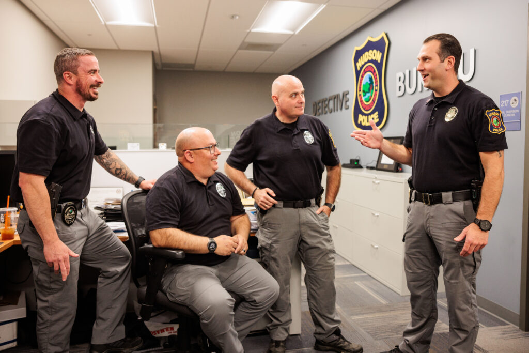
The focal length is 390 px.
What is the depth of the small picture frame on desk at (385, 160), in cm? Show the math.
Endpoints: (389, 136), (389, 171)
Real span ≈ 35.2 cm
Span in pixels = 171 - 136 = 35 px
Depth = focal length × real span / span in pixels = 390 × 35.2 / 35 = 392.2 cm
